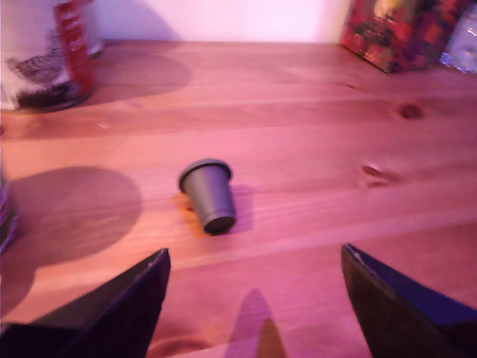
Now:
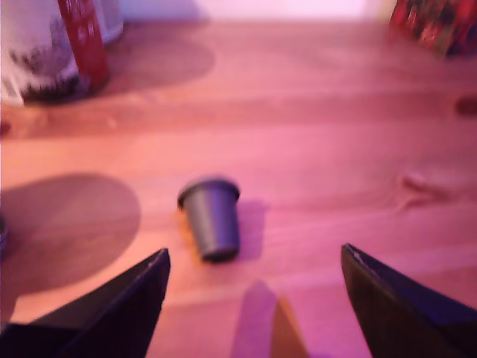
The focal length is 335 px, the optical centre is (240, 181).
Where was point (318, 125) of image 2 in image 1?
[289, 126]
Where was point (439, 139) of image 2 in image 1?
[388, 137]
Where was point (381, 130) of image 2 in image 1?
[341, 130]
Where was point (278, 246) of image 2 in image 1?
[266, 220]
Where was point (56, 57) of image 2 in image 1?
[50, 64]
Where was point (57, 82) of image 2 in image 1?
[49, 89]
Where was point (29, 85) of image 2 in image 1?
[22, 91]
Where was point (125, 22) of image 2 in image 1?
[104, 39]
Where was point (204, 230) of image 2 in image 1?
[205, 203]
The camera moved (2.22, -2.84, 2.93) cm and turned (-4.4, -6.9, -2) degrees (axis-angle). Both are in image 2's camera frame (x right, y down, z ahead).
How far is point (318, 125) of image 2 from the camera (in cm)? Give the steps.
In image 1: (289, 126)
Lens distortion: small
With the camera's turn undone = (289, 126) rotated by (4.4, 6.9, 2) degrees = (335, 100)
Disparity in y = 100 - 125 = -25 px
Pixels from centre = 100 - 181 = -81 px
Depth = (focal length * move down - pixels from centre * move ahead) / disparity = (335 * (-2.84) - (-81) * 2.93) / (-25) = (-951.4 - (-237.33)) / (-25) = -714.07 / (-25) = 28.6 cm
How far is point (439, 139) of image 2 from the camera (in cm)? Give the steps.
In image 1: (388, 137)
Lens distortion: small
With the camera's turn undone = (388, 137) rotated by (4.4, 6.9, 2) degrees = (444, 113)
Disparity in y = 113 - 139 = -26 px
Pixels from centre = 113 - 181 = -68 px
Depth = (focal length * move down - pixels from centre * move ahead) / disparity = (335 * (-2.84) - (-68) * 2.93) / (-26) = (-951.4 - (-199.24)) / (-26) = -752.16 / (-26) = 28.9 cm
